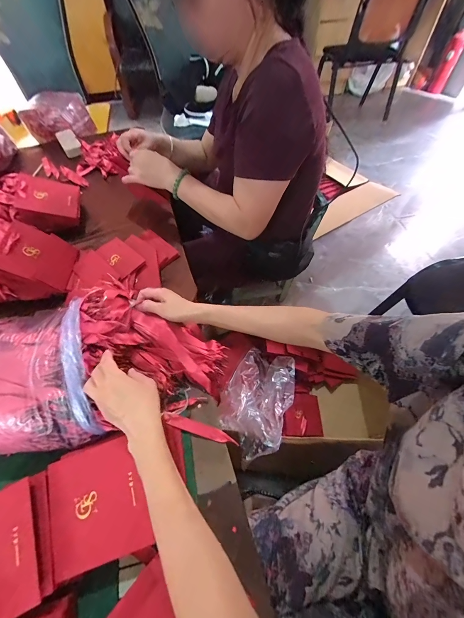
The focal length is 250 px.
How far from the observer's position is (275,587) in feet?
1.230

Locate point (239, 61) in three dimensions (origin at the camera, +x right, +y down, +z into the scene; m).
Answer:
(0.017, -0.549, 0.565)

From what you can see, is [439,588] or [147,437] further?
[147,437]

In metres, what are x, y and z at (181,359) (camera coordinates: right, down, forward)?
(-0.095, 0.096, 0.482)

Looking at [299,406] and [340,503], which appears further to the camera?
[299,406]

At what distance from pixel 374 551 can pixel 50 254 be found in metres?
0.864

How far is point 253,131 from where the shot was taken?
0.586 metres

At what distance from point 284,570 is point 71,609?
289 mm

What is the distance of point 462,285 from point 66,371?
3.381ft

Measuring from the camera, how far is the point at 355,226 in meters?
1.347

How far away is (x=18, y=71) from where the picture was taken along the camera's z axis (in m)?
1.240

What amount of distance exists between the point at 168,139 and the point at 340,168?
821mm

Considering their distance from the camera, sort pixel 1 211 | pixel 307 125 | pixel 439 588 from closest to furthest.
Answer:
pixel 439 588 < pixel 307 125 < pixel 1 211

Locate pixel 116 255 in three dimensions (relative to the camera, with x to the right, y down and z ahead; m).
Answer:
(-0.292, -0.134, 0.643)

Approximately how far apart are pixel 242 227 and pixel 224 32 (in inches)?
15.18

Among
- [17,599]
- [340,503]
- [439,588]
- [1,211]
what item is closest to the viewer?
[439,588]

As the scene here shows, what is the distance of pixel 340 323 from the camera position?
400 mm

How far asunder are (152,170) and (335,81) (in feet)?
7.565

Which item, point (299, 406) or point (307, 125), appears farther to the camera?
point (299, 406)

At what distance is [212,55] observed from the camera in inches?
22.53

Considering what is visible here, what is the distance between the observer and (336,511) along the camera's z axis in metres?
0.446

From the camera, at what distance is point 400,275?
121.2cm

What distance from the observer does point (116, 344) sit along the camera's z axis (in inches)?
17.03
